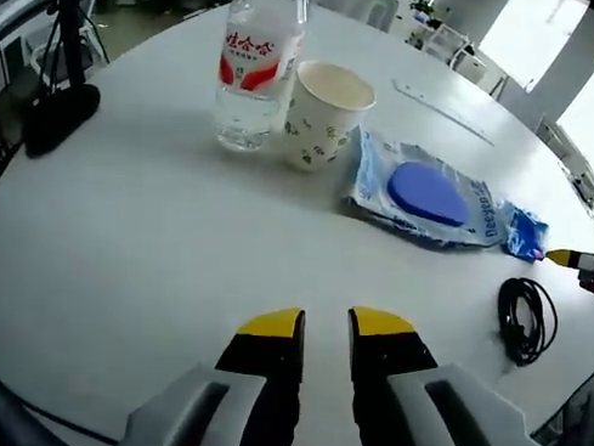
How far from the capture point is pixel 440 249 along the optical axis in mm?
221

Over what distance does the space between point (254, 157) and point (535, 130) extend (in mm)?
1855

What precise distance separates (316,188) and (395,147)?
12.4cm

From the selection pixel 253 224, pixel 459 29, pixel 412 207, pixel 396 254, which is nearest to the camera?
pixel 253 224

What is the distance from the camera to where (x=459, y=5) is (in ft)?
9.419

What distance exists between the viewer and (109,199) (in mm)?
155

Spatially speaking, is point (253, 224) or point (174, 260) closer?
point (174, 260)

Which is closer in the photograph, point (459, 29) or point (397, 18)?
point (397, 18)

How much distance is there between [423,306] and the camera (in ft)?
0.599

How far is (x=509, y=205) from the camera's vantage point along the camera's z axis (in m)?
0.253

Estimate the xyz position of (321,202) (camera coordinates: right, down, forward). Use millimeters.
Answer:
(20, -17, 211)

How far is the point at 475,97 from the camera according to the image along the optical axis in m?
0.646

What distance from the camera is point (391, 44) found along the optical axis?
2.092 feet

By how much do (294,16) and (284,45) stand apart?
0.069 feet

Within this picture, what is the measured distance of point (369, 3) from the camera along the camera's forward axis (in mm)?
728

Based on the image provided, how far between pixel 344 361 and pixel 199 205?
0.145 m

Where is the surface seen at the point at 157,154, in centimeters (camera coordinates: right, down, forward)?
(-11.9, -5.3, 18.8)

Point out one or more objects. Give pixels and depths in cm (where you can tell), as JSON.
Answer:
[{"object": "patterned paper cup", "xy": [326, 114], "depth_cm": 16.2}, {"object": "round white table", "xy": [150, 248], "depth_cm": 15.1}, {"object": "coiled black cable", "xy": [526, 319]}, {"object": "flat clear pouch", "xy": [430, 197]}, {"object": "clear water bottle", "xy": [258, 54]}]
